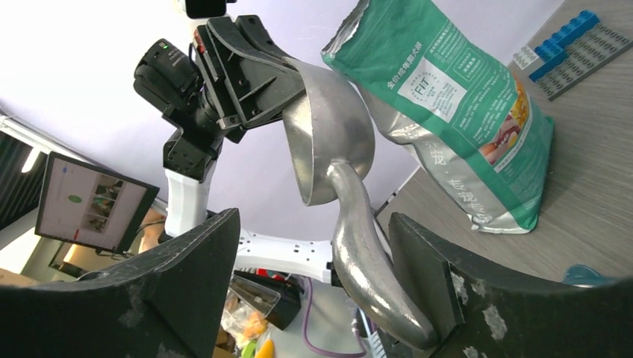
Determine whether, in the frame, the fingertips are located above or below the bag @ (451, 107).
below
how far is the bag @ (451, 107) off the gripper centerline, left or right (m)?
0.160 right
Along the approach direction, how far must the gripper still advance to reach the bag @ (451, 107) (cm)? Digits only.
22.6
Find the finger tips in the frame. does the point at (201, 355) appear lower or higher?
lower
